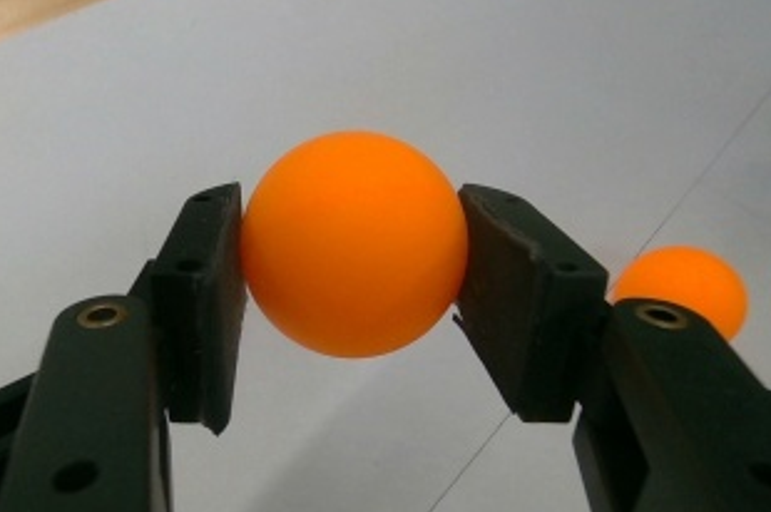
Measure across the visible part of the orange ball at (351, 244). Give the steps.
Physical size ~ 4.2 cm
Edge pixels: (242, 244), (466, 244)
Size in pixels = 466 - 242 = 224 px
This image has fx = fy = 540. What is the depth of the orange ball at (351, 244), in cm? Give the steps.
Depth = focal length * physical size / size in pixels = 540 * 4.2 / 224 = 10.1 cm
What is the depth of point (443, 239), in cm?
9.7
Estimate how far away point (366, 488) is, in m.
0.168
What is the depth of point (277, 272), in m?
0.099
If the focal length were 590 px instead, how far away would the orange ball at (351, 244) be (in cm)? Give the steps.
Depth = focal length * physical size / size in pixels = 590 * 4.2 / 224 = 11.1 cm
